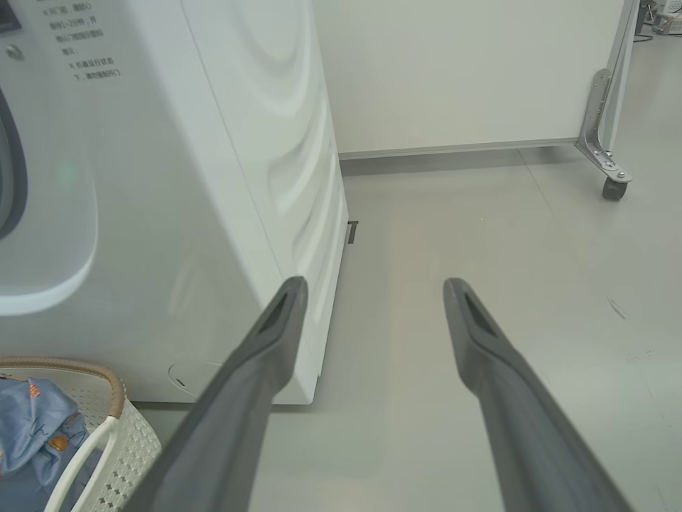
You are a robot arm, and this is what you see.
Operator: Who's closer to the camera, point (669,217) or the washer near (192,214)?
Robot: The washer near (192,214)
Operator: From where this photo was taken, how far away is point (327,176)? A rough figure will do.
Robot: About 59 cm
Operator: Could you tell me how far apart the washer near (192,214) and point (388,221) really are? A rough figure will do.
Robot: About 57 cm
